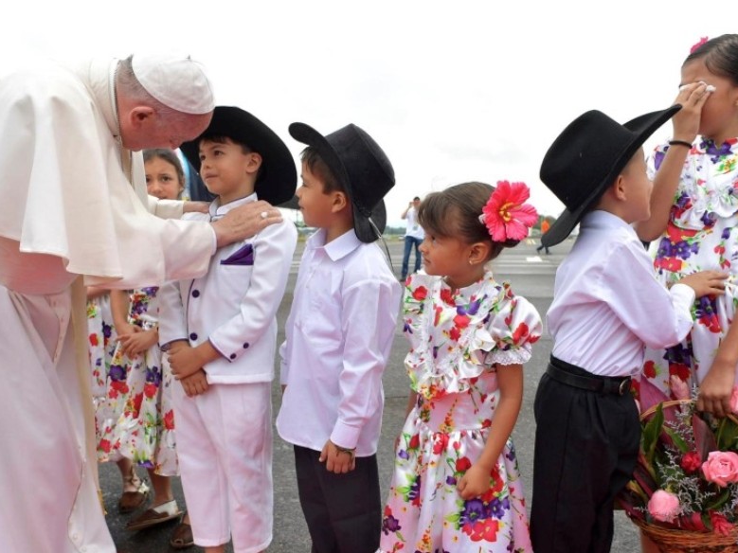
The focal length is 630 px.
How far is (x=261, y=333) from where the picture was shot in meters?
2.39

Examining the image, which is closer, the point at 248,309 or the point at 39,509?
the point at 39,509

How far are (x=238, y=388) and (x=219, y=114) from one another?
41.4 inches

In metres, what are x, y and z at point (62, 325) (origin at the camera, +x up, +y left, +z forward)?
(-0.17, 1.05, 2.11)

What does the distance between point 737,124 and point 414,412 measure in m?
1.49

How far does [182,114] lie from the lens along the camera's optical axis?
1980 millimetres

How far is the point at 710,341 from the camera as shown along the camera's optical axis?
2174mm

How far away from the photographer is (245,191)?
2.53 meters

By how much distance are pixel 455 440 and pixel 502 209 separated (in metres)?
0.77

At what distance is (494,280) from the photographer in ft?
7.15

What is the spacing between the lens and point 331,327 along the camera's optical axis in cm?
223

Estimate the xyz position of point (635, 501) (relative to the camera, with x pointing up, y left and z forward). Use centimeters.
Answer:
(-71, -84, 204)

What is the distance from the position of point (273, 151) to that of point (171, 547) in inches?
71.3

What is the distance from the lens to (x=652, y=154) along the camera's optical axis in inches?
95.1

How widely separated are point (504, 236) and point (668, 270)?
71cm

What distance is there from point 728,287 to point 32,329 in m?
2.27

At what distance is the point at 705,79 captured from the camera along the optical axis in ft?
7.15

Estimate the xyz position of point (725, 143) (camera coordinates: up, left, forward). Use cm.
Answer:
(46, -123, 225)

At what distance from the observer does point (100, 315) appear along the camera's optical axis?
3222mm
